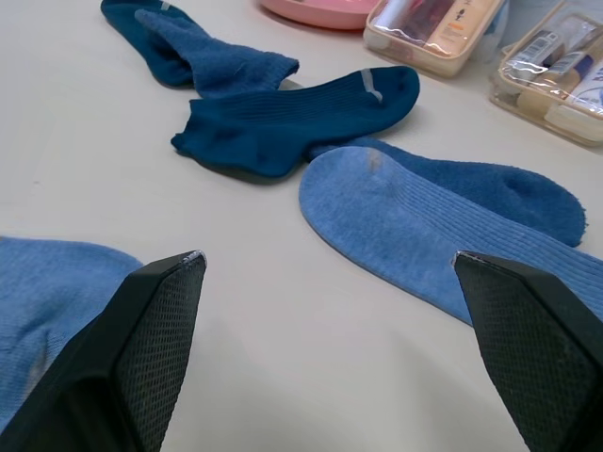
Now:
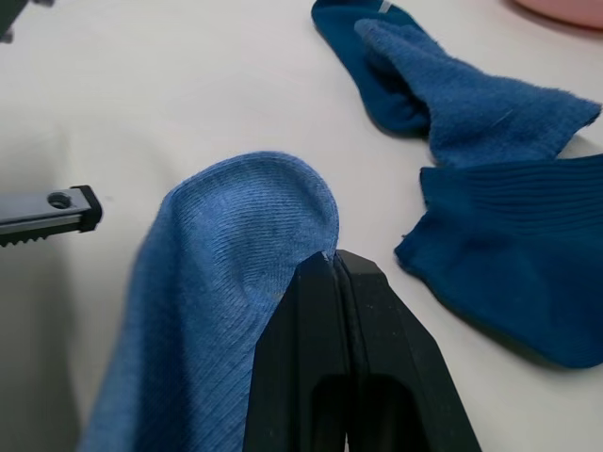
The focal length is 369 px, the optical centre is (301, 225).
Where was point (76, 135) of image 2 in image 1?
out of view
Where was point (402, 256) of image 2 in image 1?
[176, 144]
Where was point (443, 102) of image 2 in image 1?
[199, 59]
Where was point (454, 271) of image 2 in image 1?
[210, 148]
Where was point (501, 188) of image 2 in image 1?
[240, 107]
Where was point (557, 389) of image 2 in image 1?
[266, 190]
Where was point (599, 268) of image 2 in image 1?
[285, 132]
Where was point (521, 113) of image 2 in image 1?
[250, 64]
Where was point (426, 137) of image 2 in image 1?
[196, 87]
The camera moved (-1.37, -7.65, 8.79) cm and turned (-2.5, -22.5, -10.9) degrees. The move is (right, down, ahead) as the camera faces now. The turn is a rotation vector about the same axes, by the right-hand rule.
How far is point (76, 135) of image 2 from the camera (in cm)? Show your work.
In image 1: out of view, so can't triangulate
Estimated depth: about 19.2 cm
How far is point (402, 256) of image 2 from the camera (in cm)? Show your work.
In image 1: (176, 144)
Lens distortion: small
Corrected for the turn = (176, 144) rotated by (2.5, 22.5, 10.9) degrees = (342, 123)
Shift in y = 123 - 256 = -133 px
Pixels from centre = 123 - 225 = -102 px
Depth = (focal length * move down - pixels from centre * move ahead) / shift = (369 * (-7.65) - (-102) * 8.79) / (-133) = (-2822.85 - (-896.58)) / (-133) = -1926.27 / (-133) = 14.5 cm
